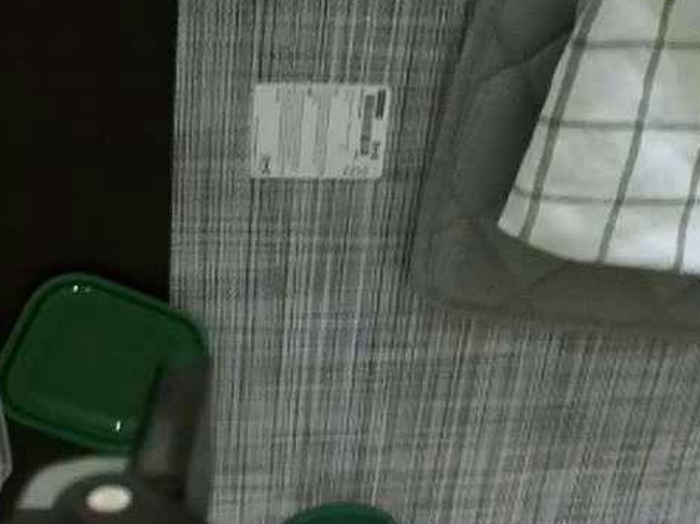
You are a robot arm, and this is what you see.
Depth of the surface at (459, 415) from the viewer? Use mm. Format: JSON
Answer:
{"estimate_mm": 580}
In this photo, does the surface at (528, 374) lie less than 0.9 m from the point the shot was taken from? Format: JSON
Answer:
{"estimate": true}
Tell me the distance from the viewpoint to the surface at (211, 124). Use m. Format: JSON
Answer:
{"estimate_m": 0.471}
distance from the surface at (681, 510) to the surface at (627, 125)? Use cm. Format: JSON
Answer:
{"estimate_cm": 27.9}
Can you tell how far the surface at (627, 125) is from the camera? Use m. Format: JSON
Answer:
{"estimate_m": 0.473}
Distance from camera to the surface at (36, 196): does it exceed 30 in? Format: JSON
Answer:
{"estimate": false}
